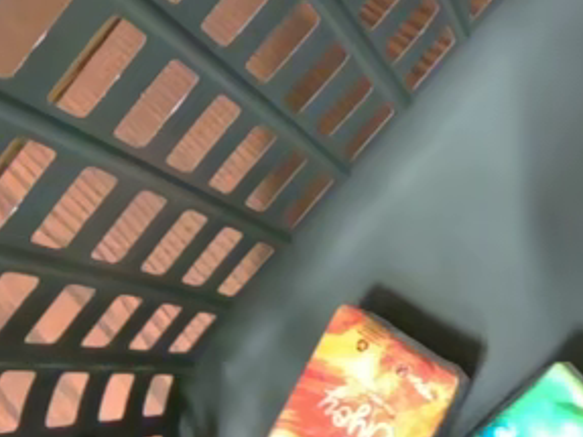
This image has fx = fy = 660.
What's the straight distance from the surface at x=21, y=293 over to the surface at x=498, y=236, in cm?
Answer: approx. 16.6 centimeters
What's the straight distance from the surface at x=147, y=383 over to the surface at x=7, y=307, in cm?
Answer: approx. 8.3 centimeters
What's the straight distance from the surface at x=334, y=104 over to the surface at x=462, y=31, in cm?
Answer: approx. 6.3 centimeters
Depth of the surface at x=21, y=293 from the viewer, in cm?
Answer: approx. 19.2 centimeters
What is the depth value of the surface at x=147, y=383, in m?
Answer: approx. 0.261 meters
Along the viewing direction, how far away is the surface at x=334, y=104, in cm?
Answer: approx. 23.1 centimeters
